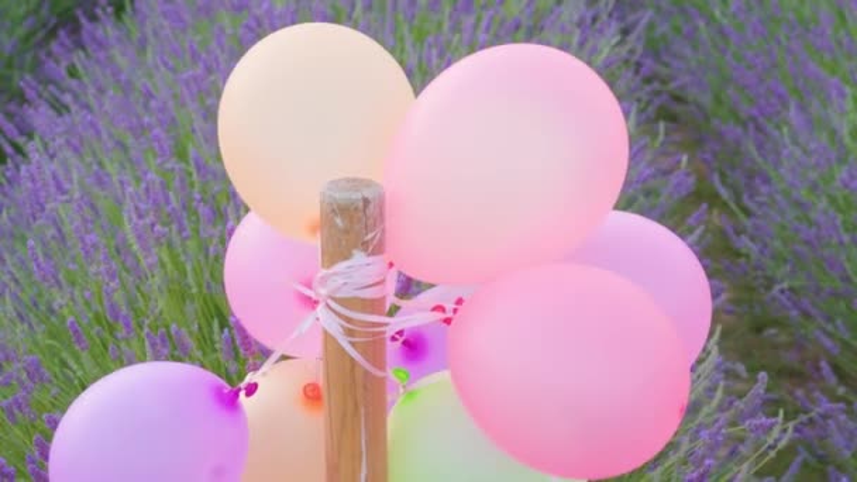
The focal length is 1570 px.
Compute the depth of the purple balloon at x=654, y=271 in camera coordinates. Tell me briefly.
Estimated at 1.63 meters.
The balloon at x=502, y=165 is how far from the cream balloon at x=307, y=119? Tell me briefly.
Straight line: 0.21 meters.
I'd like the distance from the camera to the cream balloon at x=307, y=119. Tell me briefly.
Its depth is about 1.55 meters.
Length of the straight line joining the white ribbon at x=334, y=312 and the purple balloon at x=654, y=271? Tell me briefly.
Around 0.34 meters.
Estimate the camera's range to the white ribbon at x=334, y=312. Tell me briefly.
The white ribbon at x=334, y=312 sits about 1.53 meters away.
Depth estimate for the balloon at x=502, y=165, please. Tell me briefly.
Roughly 1.46 meters from the viewpoint.
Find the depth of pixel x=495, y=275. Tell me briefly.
1.53 meters from the camera.
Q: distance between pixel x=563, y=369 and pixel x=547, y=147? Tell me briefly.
That's roughly 0.21 meters.
